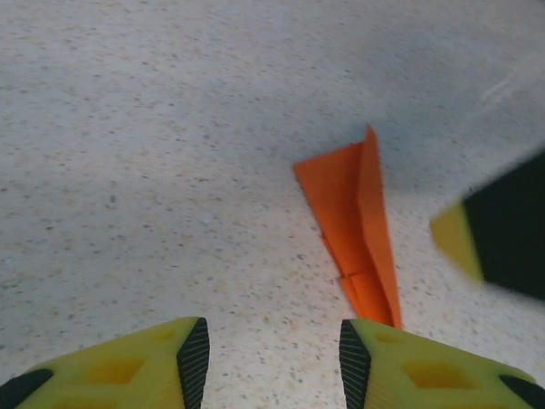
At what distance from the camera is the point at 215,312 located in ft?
0.740

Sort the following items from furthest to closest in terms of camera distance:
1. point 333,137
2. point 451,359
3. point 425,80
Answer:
point 425,80
point 333,137
point 451,359

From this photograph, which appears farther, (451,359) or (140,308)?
(140,308)

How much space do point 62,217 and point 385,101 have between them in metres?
0.302

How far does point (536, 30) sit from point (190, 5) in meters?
0.500

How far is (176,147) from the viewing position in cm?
26.7

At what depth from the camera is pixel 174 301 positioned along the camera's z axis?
0.725ft

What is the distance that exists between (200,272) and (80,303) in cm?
7.3

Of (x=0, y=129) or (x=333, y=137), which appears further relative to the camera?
(x=333, y=137)

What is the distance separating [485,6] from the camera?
498 mm

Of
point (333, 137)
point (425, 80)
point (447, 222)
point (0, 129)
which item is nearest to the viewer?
point (447, 222)

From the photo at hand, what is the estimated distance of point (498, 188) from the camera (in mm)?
122

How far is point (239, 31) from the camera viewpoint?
13.28 inches

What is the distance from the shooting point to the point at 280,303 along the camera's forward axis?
24.0cm

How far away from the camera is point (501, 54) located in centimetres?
45.7

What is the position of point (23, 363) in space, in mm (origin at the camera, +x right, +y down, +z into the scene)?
(-134, 86, 186)

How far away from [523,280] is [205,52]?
0.292 meters

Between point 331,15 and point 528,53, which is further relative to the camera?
point 528,53

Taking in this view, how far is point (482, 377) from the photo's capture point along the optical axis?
2.43 inches

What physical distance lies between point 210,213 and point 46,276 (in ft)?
0.353

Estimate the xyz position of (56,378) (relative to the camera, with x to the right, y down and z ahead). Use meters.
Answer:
(-0.038, 0.031, 0.061)

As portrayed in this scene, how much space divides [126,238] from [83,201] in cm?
3.8

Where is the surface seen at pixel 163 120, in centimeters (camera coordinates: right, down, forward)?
(-8.5, -6.5, 27.3)
